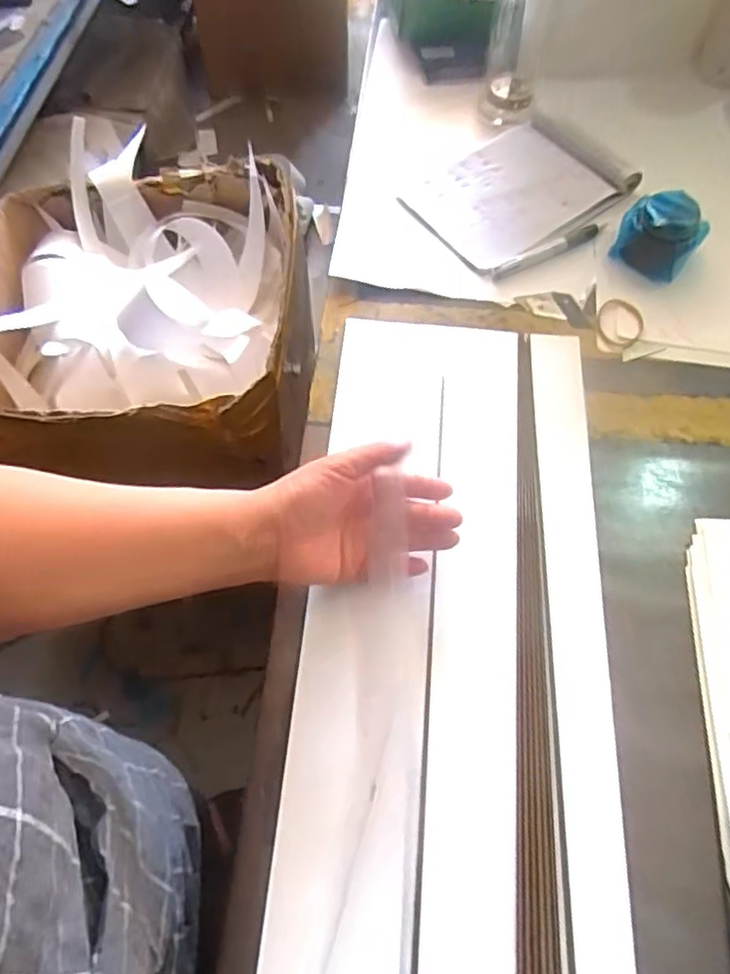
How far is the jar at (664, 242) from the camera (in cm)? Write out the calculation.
Endpoints: (689, 194), (632, 269)
Physical span ≈ 8.8 cm
Span in pixels = √((689 − 632)² + (269 − 194)²) = 94 px
Focal length ≈ 670 px
Distance = focal length × physical span / span in pixels = 670 × 8.8 / 94 = 62.7 cm
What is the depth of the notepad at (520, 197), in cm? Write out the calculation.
Endpoints: (398, 200), (641, 176)
Physical span ≈ 25.0 cm
Span in pixels = √((641 − 398)² + (200 − 176)²) = 244 px
Distance = focal length × physical span / span in pixels = 670 × 25.0 / 244 = 68.6 cm
